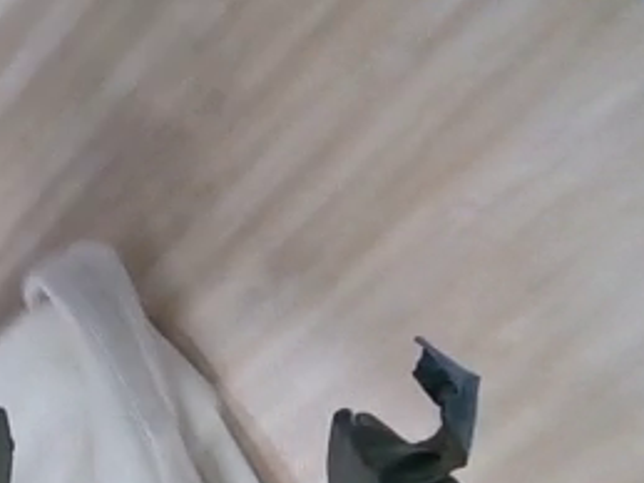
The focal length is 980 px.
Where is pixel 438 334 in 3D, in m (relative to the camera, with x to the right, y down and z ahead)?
(0.023, 0.019, 0.203)

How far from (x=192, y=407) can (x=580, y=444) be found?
0.08m

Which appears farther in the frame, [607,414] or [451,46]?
[607,414]

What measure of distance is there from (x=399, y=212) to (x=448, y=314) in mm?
24

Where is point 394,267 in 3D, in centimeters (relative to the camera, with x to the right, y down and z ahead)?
(1.4, 0.5, 19.9)

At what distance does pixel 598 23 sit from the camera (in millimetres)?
183

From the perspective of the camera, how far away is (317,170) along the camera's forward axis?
0.19 meters

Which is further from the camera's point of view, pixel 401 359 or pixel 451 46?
pixel 401 359

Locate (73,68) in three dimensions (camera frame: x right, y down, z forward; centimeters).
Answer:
(-4.9, -3.4, 19.1)

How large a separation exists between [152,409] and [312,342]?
0.129 feet

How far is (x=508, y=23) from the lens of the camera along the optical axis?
0.18 metres

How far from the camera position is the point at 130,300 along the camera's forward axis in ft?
0.67

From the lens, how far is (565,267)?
197mm

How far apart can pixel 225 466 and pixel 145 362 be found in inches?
1.20

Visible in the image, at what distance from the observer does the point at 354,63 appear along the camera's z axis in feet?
0.61

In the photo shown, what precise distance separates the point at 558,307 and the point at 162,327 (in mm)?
81

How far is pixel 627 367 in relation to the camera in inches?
7.98

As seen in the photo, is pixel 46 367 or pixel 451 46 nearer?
pixel 451 46

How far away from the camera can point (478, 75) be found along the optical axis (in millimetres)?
187

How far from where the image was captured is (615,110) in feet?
0.61

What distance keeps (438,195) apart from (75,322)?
0.264ft
